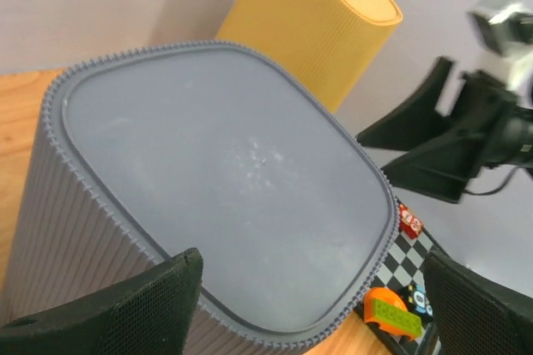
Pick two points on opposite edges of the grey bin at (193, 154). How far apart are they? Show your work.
True size ≈ 18.2 cm
Edge pixels: (33, 144), (356, 301)
Apparent size = √((356 − 33)² + (301 − 144)²) = 359 px
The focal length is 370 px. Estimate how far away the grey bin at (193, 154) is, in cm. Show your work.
Distance from the camera = focal length × true size ÷ apparent size = 370 × 18.2 ÷ 359 = 18.8 cm
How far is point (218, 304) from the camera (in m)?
0.17
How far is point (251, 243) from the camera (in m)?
0.20
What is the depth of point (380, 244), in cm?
25.2
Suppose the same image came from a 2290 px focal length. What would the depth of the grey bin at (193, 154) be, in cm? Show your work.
Distance from the camera = focal length × true size ÷ apparent size = 2290 × 18.2 ÷ 359 = 116.1 cm
